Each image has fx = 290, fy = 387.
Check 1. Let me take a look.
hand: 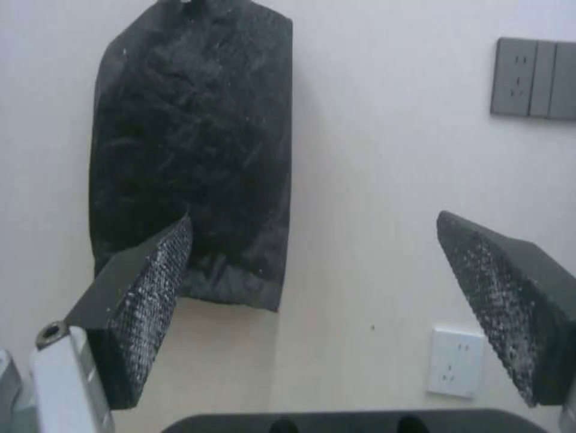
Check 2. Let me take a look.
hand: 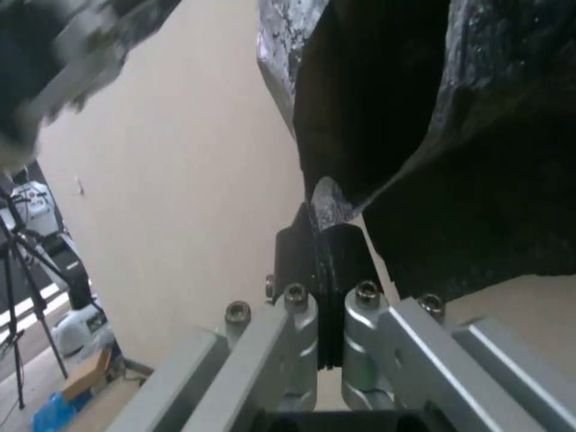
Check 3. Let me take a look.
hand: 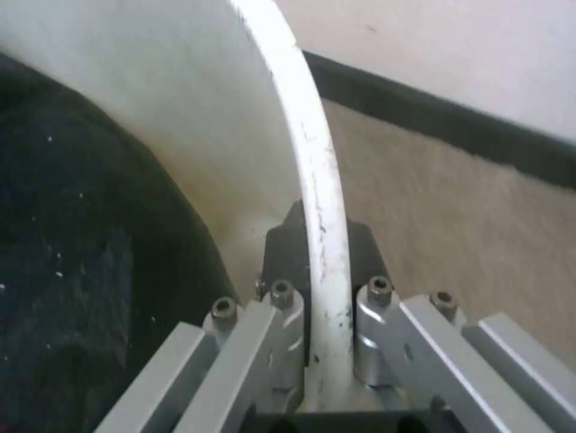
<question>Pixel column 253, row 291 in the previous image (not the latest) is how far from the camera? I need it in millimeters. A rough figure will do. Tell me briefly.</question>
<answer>Maybe 675 mm.</answer>
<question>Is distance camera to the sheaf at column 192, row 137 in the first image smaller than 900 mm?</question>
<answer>Yes</answer>
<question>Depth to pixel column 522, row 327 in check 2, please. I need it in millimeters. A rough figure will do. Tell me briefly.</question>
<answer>Depth: 356 mm.</answer>
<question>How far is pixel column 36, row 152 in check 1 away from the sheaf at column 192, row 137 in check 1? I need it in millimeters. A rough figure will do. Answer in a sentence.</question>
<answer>It comes to 274 mm.</answer>
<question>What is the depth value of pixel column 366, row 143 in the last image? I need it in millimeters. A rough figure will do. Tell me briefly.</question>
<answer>Close to 388 mm.</answer>
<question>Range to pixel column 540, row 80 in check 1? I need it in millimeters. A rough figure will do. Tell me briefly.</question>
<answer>Close to 427 mm.</answer>
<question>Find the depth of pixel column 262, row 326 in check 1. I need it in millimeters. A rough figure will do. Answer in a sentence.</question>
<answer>I'd say 504 mm.</answer>
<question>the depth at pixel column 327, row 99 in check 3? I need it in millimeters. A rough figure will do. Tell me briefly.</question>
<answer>Around 408 mm.</answer>
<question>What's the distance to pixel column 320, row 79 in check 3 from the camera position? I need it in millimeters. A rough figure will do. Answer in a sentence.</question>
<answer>That's 403 mm.</answer>
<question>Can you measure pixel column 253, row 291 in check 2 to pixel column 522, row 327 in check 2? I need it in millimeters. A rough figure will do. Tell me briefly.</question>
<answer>roughly 490 mm</answer>
